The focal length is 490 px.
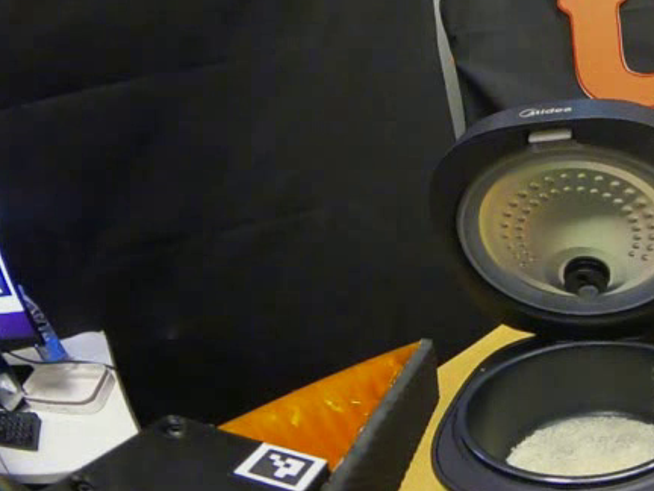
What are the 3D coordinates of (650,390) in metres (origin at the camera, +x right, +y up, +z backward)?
(0.263, -0.166, -0.349)

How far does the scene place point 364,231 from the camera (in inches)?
39.78

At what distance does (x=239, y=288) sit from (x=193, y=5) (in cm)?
60.1

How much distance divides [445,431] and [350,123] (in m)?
0.742

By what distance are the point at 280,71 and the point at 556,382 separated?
77.1cm

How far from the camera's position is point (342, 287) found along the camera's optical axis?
1.026 m

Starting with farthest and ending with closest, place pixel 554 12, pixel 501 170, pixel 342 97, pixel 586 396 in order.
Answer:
pixel 342 97
pixel 554 12
pixel 586 396
pixel 501 170

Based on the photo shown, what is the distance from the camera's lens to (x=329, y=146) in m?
0.951

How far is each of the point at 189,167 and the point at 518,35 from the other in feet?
2.343

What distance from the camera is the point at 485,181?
34.2 cm

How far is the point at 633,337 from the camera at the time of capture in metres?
0.362

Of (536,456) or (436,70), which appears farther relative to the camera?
(436,70)

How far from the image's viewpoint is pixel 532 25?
0.788 metres

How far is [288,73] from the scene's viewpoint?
89.5cm

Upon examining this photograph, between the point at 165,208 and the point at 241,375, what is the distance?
1.324 feet

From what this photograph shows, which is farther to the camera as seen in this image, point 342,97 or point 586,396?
point 342,97

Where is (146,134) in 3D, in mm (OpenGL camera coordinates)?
(-355, 196, -843)

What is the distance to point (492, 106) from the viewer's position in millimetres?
903

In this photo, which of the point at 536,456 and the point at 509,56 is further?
the point at 509,56

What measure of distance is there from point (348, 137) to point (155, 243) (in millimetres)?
464

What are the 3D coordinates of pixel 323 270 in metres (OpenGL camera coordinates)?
(-0.010, -0.058, -1.008)

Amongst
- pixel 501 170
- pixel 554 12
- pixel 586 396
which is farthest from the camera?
pixel 554 12

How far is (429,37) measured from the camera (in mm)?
955
